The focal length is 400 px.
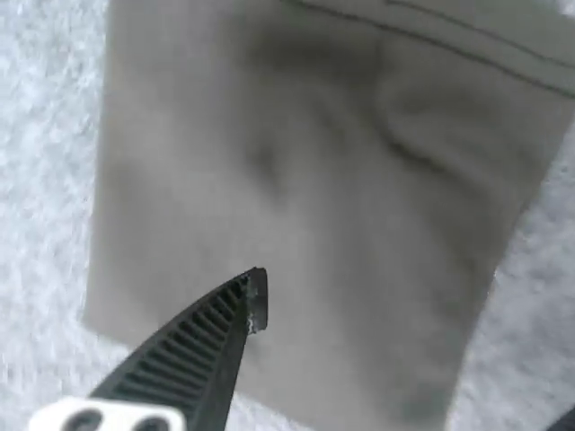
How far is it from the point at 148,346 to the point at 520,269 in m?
0.141

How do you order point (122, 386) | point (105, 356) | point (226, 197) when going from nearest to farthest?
point (122, 386), point (226, 197), point (105, 356)

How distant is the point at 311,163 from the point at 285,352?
0.292 feet

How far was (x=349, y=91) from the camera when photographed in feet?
0.512

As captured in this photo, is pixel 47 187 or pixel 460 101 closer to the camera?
pixel 460 101

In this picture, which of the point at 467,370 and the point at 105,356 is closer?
the point at 467,370

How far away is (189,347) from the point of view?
0.095 metres

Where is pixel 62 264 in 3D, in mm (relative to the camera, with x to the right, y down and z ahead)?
(-114, 24, 197)

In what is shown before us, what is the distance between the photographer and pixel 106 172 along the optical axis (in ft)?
0.598

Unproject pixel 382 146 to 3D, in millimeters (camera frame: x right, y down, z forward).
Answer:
(33, -27, 159)

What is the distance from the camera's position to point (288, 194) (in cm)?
17.0

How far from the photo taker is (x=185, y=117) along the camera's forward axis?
0.558 ft

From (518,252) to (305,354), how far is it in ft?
0.330

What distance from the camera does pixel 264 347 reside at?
0.190 meters

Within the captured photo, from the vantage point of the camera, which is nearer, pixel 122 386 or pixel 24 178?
pixel 122 386

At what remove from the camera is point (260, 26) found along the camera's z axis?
15.6 cm

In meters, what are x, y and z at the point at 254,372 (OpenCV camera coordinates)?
(-0.020, 0.075, 0.194)

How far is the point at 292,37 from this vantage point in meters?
0.155

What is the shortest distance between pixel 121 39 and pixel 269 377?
16.3 centimetres

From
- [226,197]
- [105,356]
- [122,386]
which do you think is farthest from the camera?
[105,356]

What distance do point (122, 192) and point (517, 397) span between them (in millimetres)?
195

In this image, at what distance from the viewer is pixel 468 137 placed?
153mm

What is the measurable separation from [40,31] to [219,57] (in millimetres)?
80
